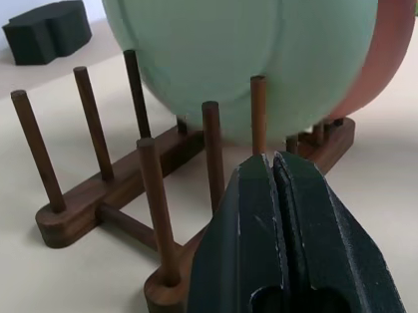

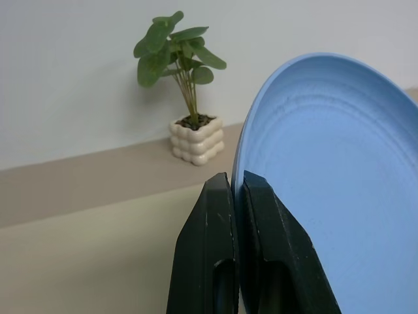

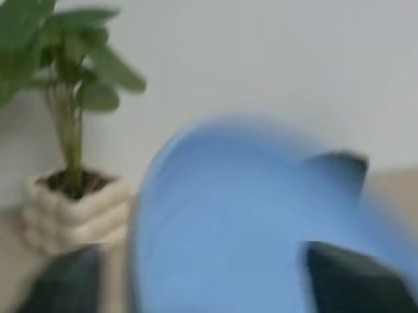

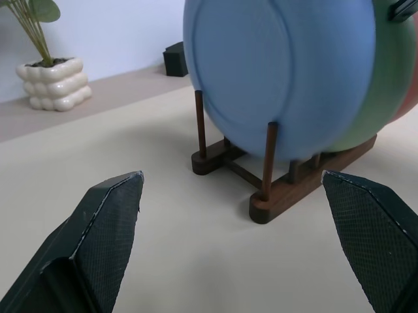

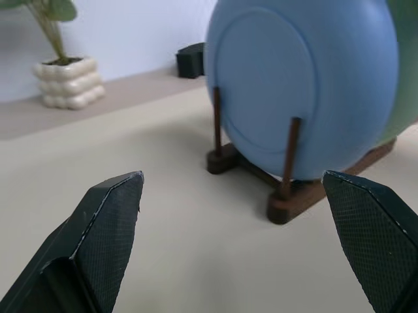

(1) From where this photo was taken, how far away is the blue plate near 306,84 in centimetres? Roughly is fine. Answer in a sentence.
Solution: Looking through the camera, the blue plate near 306,84 is about 17 cm away.
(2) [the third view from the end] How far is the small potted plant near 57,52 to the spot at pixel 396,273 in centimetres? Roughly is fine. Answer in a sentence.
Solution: The small potted plant near 57,52 and the spot at pixel 396,273 are 46 cm apart.
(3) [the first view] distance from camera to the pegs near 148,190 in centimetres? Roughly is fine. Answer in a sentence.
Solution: The estimated depth of the pegs near 148,190 from the camera is 16 cm.
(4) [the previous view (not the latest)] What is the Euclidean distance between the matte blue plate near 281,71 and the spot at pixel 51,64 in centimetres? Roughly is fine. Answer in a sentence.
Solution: A straight line from the matte blue plate near 281,71 to the spot at pixel 51,64 would be 47 cm long.
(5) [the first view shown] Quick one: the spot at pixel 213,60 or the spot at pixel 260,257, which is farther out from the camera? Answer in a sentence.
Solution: Measured from the camera, the farther of the spot at pixel 260,257 and the spot at pixel 213,60 is the spot at pixel 213,60.
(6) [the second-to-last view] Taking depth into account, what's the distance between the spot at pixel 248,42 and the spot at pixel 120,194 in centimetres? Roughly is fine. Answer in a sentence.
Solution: The estimated distance from the spot at pixel 120,194 to the spot at pixel 248,42 is 15 cm.
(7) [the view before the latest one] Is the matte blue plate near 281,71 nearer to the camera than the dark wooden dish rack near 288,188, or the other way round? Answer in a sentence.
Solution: Between the dark wooden dish rack near 288,188 and the matte blue plate near 281,71, the one that comes first in depth is the matte blue plate.
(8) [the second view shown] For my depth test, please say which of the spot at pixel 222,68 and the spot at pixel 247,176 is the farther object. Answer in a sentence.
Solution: Ranking the spot at pixel 222,68 and the spot at pixel 247,176 by depth, the farther comes out as the spot at pixel 222,68.
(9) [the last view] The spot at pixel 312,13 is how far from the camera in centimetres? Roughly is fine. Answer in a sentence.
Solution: The camera sees the spot at pixel 312,13 at a depth of 15 cm.
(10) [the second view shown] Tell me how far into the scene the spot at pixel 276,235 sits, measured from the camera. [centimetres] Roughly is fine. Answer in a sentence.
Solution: The spot at pixel 276,235 is at a depth of 6 cm.
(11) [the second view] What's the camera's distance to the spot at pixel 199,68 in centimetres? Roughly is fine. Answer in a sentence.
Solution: From the look of it, the spot at pixel 199,68 is 47 cm from the camera.
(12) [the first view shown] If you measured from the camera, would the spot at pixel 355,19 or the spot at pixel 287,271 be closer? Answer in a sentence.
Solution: From the camera's viewpoint, the closer of the spot at pixel 355,19 and the spot at pixel 287,271 is the spot at pixel 287,271.
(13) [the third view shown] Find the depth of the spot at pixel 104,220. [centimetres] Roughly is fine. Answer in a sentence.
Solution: The spot at pixel 104,220 lies at roughly 54 cm from the camera.
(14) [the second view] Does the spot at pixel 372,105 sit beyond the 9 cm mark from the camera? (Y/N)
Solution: Y
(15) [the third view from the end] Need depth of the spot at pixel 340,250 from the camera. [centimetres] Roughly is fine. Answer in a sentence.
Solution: Along the camera's viewing axis, the spot at pixel 340,250 is 10 cm out.
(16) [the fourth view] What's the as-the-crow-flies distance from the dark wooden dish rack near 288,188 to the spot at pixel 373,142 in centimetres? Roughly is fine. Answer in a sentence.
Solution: As the crow flies, the dark wooden dish rack near 288,188 to the spot at pixel 373,142 is 16 cm.
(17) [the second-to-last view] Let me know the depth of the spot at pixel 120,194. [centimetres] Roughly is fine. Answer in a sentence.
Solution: The photo places the spot at pixel 120,194 at a depth of 8 cm.
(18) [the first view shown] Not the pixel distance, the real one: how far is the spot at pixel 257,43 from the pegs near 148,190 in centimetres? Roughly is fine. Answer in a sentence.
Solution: The spot at pixel 257,43 and the pegs near 148,190 are 10 cm apart.
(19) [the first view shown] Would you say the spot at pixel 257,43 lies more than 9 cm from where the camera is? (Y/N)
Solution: Y
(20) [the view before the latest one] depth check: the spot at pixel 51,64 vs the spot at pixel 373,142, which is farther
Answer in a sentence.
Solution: Between the spot at pixel 51,64 and the spot at pixel 373,142, the more distant from the lens is the spot at pixel 51,64.
